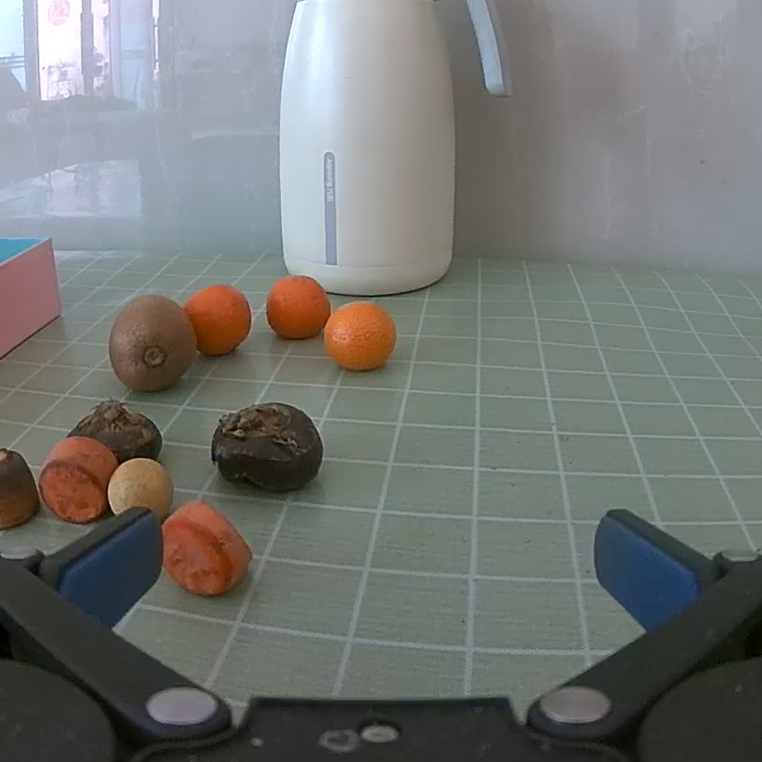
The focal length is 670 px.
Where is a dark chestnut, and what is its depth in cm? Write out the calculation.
Location: (269, 446)
Edges: (211, 447), (322, 447)
Size in the image = 322 − 211 = 111 px
True size ≈ 4.5 cm
Depth = focal length × true size / size in the image = 670 × 4.5 / 111 = 27.2 cm
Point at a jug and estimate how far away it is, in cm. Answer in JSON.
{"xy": [368, 115], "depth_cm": 42.9}
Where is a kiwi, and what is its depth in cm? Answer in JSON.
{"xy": [150, 337], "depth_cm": 33.0}
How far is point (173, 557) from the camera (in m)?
0.21
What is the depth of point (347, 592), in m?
0.22
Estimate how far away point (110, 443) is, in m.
0.27
